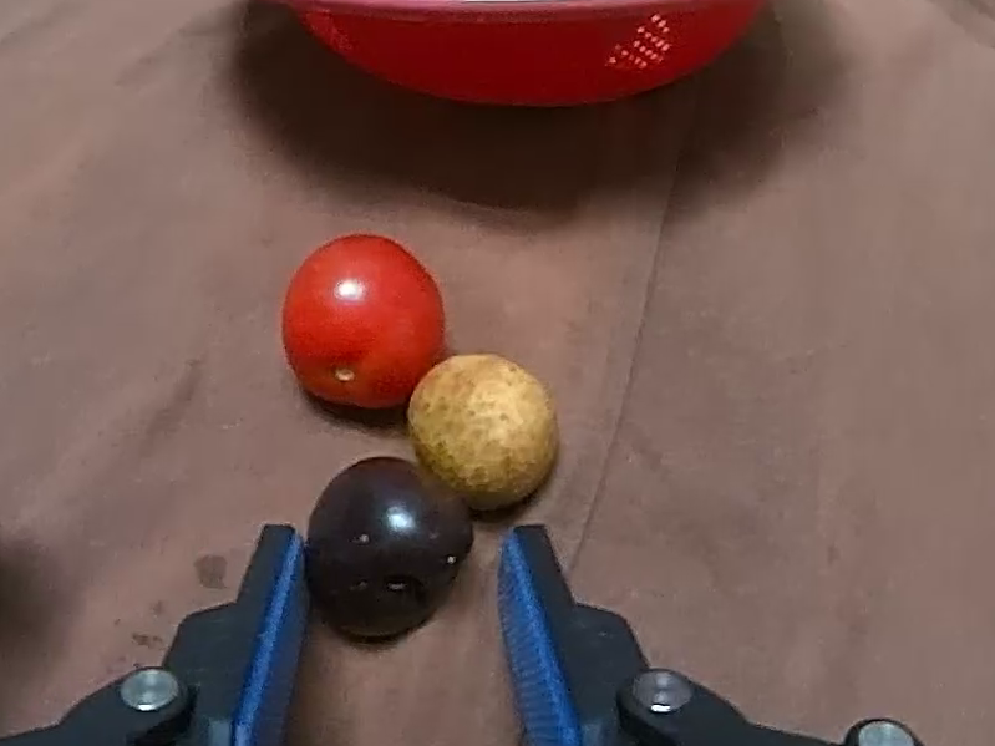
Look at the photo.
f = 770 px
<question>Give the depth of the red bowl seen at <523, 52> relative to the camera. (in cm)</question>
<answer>About 15.3 cm.</answer>
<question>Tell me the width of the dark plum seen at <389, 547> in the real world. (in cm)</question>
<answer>That'd be about 2.6 cm.</answer>
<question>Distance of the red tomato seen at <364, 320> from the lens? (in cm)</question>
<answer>13.4 cm or so.</answer>
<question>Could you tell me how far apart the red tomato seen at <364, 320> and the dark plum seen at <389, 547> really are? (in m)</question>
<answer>About 0.040 m.</answer>
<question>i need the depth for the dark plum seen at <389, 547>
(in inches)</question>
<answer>Its depth is about 4.5 in.</answer>
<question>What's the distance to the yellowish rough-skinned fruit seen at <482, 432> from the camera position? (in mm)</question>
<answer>About 123 mm.</answer>
